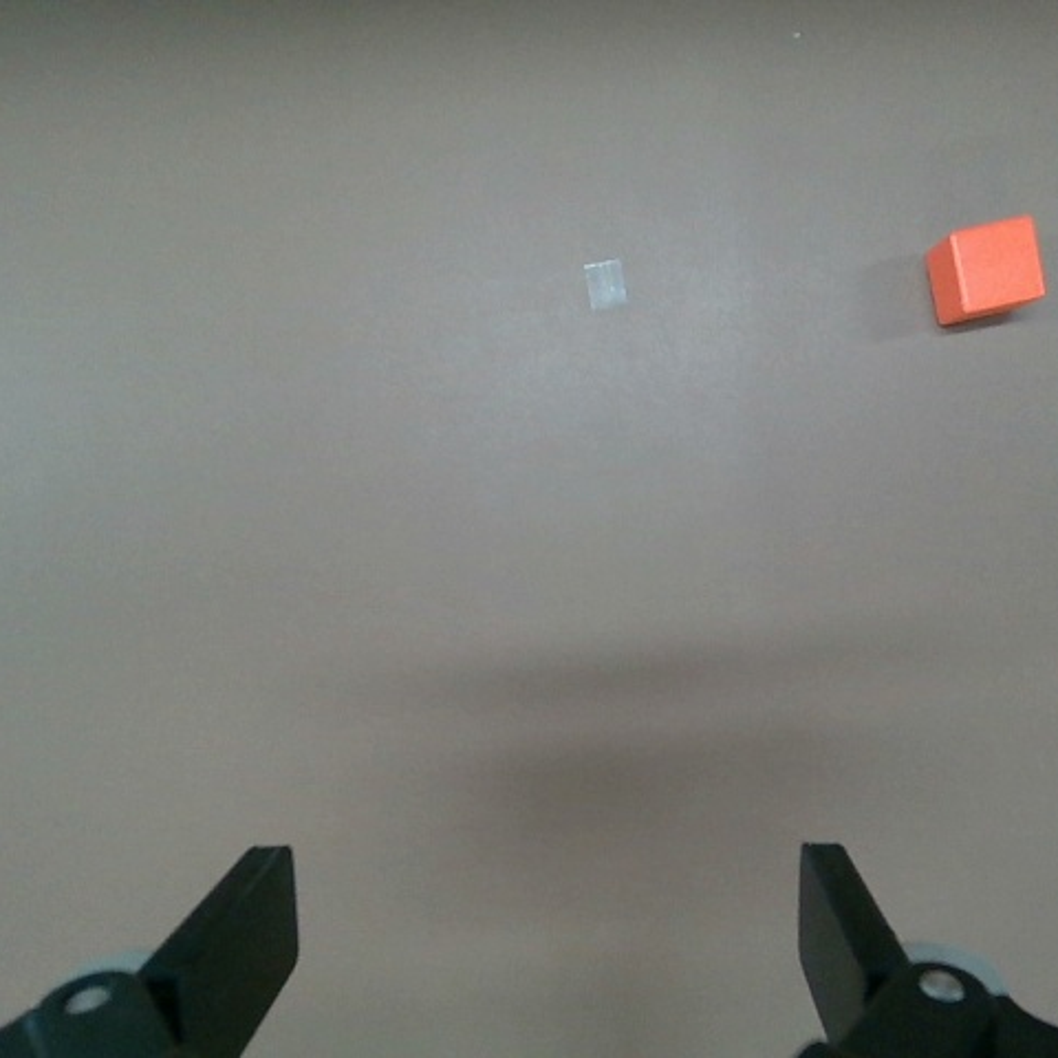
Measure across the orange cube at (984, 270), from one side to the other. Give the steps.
Physical span ~ 5.3 cm
Edge pixels: (975, 228), (995, 314)
Span in pixels = sqrt((995 - 975)**2 + (314 - 228)**2) = 88 px
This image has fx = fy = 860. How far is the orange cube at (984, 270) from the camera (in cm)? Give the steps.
Depth = focal length * physical span / span in pixels = 860 * 5.3 / 88 = 51.8 cm
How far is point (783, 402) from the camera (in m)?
0.57
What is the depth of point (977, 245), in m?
0.51
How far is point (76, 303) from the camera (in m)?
0.59
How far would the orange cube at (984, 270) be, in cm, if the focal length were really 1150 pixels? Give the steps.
Depth = focal length * physical span / span in pixels = 1150 * 5.3 / 88 = 69.3 cm
